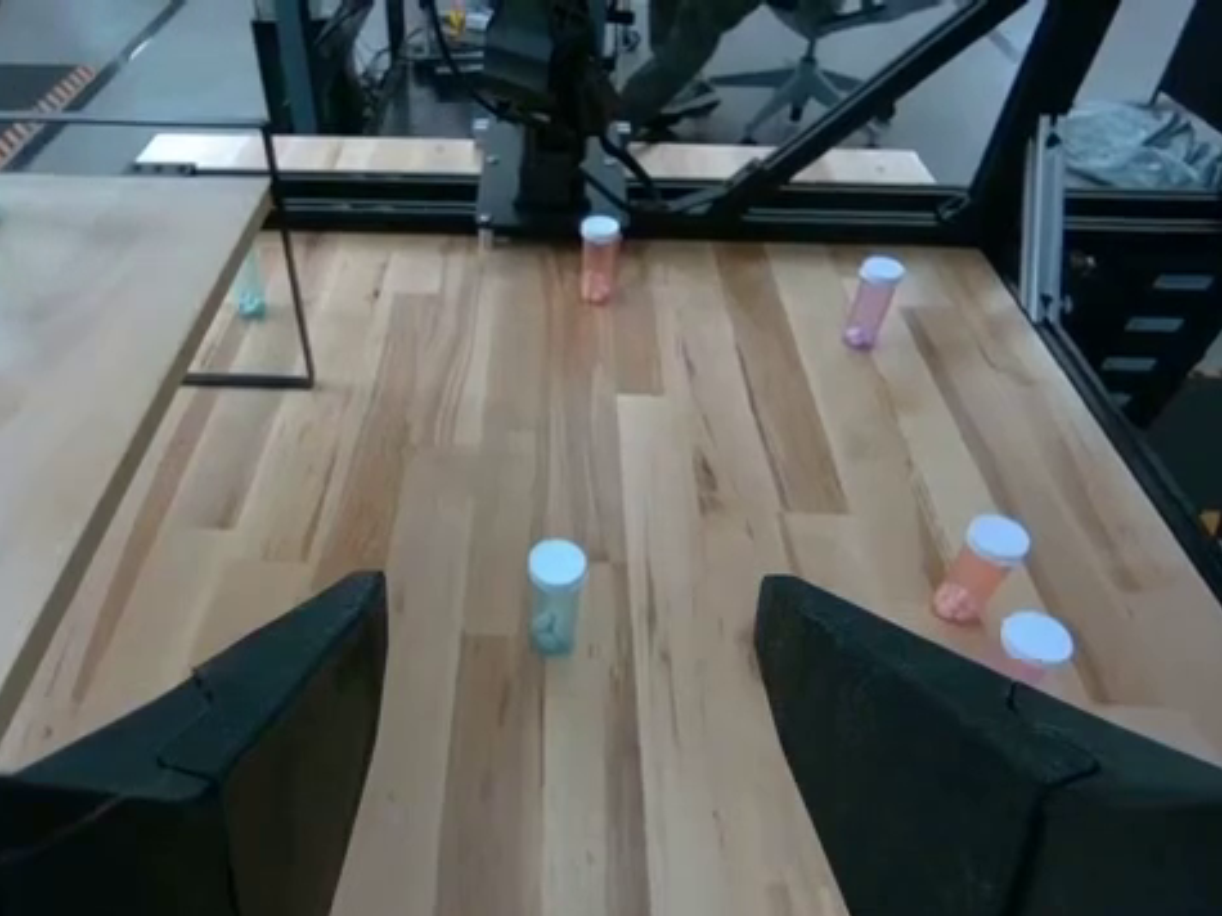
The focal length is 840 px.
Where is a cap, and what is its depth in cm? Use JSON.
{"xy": [1035, 639], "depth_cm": 35.0}
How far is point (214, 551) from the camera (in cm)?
46.1
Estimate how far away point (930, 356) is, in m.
0.589
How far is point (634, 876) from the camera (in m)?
0.342
